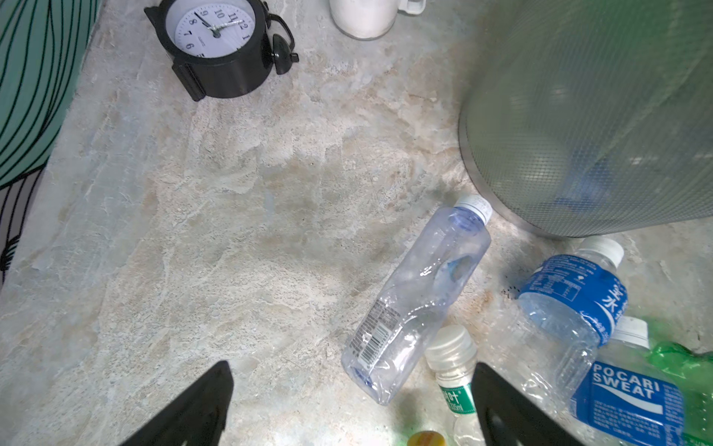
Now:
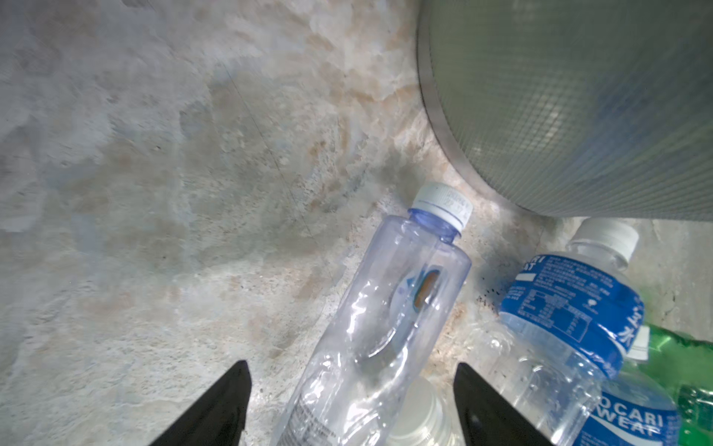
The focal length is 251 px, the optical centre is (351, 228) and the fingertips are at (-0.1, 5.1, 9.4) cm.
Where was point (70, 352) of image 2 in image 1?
[245, 261]
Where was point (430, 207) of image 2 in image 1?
[464, 205]
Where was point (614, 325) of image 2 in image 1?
[599, 293]
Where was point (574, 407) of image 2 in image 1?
[572, 351]
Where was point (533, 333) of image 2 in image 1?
[539, 300]
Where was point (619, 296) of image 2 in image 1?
[602, 276]
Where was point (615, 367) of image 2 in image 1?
[603, 323]
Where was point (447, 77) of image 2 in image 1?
[476, 141]
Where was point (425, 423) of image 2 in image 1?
[454, 341]
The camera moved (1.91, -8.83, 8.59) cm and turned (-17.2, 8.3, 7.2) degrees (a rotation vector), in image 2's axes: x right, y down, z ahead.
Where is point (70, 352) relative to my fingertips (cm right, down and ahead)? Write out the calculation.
Same point in image 1: (245, 261)
Lens distortion: small
Without the rotation = (245, 261) rotated by (17.2, -8.3, -7.2) degrees = (200, 201)
Disparity in y = 201 - 352 = -151 px
Pixels from centre = 201 - 228 = -27 px
Depth = (focal length * move down - pixels from centre * move ahead) / disparity = (251 * (-8.83) - (-27) * 8.59) / (-151) = (-2216.33 - (-231.93)) / (-151) = -1984.4 / (-151) = 13.1 cm
Right of the camera: about -14.8 cm
Down from the camera: about 6.1 cm
Offset = (right, down, depth) - fingertips = (-14.8, 6.1, 13.1) - (-0.1, 5.1, 9.4) = (-14.7, 1.0, 3.7) cm
Between the fingers? no
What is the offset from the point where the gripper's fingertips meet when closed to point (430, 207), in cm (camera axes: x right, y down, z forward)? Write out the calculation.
Same point in image 1: (464, 205)
Lens distortion: small
Without the rotation = (464, 205) rotated by (17.2, -8.3, -7.2) degrees = (421, 115)
Disparity in y = 115 - 207 = -92 px
Pixels from centre = 115 - 228 = -113 px
Depth = (focal length * move down - pixels from centre * move ahead) / disparity = (251 * (-8.83) - (-113) * 8.59) / (-92) = (-2216.33 - (-970.67)) / (-92) = -1245.66 / (-92) = 13.5 cm
Right of the camera = (x - centre x) * depth / focal length = (430 - 351) * 13.5 / 251 = 4.2 cm
Down from the camera = (y - centre y) * depth / focal length = (207 - 228) * 13.5 / 251 = -1.1 cm
Offset = (right, down, depth) - fingertips = (4.2, -1.1, 13.5) - (-0.1, 5.1, 9.4) = (4.3, -6.2, 4.1) cm
Between the fingers? no
